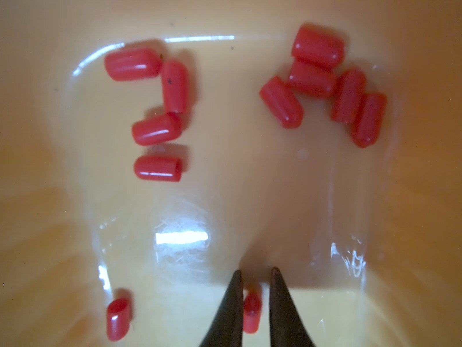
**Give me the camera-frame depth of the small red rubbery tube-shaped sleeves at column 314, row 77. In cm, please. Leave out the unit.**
7.1

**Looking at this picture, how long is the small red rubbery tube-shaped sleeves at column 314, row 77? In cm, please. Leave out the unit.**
1.7

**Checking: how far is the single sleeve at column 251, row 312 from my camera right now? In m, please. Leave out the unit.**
0.097

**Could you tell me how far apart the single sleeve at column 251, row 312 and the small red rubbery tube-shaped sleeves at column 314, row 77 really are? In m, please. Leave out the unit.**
0.103

